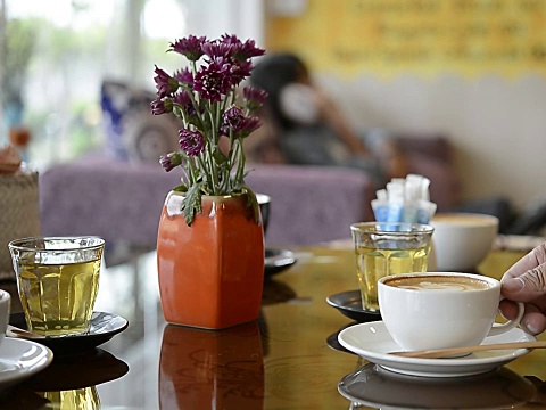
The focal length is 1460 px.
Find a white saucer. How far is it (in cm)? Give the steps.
Position in the image: (457, 367)
Edge pixels: (339, 342), (526, 353)
Apparent size = sqrt((526 - 339)^2 + (353 - 342)^2) = 187 px
True size ≈ 14.9 cm
Depth = focal length * true size / apparent size = 1460 * 14.9 / 187 = 116.3 cm
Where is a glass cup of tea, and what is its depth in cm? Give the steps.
Position in the image: (57, 281)
Edge pixels: (56, 237), (59, 335)
Apparent size = sqrt((59 - 56)^2 + (335 - 237)^2) = 98 px
True size ≈ 8.5 cm
Depth = focal length * true size / apparent size = 1460 * 8.5 / 98 = 126.6 cm
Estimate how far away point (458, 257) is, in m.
1.651
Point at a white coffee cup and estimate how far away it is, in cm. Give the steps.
Position in the image: (441, 309)
Edge pixels: (379, 308), (522, 312)
Apparent size = sqrt((522 - 379)^2 + (312 - 308)^2) = 143 px
True size ≈ 11.5 cm
Depth = focal length * true size / apparent size = 1460 * 11.5 / 143 = 117.4 cm
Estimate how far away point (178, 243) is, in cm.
134.2
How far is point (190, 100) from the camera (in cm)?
131.1
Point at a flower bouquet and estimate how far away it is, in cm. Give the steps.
Position in the image: (211, 116)
Edge pixels: (190, 223), (211, 41)
Apparent size = sqrt((211 - 190)^2 + (223 - 41)^2) = 183 px
True size ≈ 16.5 cm
Depth = focal length * true size / apparent size = 1460 * 16.5 / 183 = 131.6 cm
